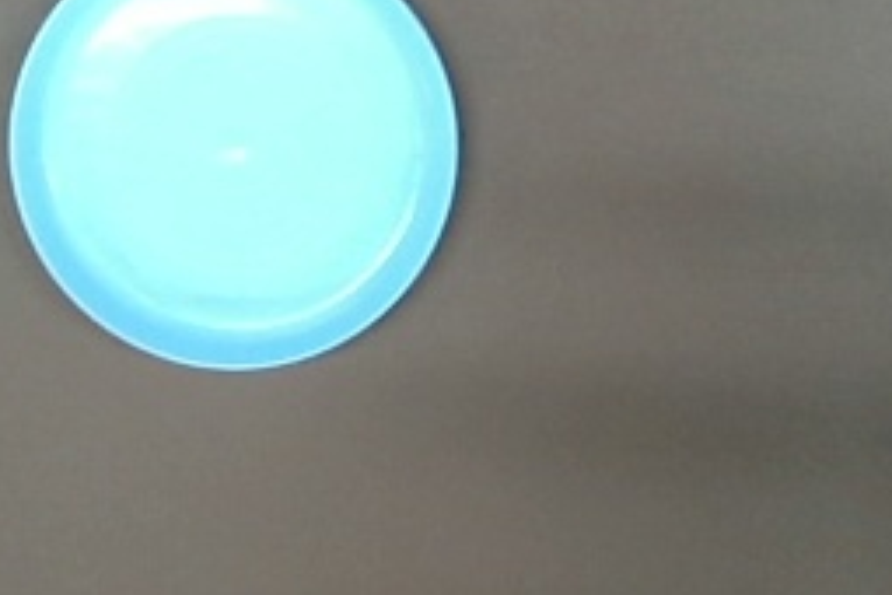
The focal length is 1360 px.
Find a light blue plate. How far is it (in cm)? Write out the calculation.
Position in the image: (236, 145)
Endpoints: (8, 145), (459, 145)
Span in the image = 459 - 8 = 451 px
Actual span ≈ 18.7 cm
Distance from the camera = focal length × actual span / span in the image = 1360 × 18.7 / 451 = 56.4 cm
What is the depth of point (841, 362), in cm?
59.2
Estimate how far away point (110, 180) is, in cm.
57.4
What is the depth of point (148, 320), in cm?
58.0
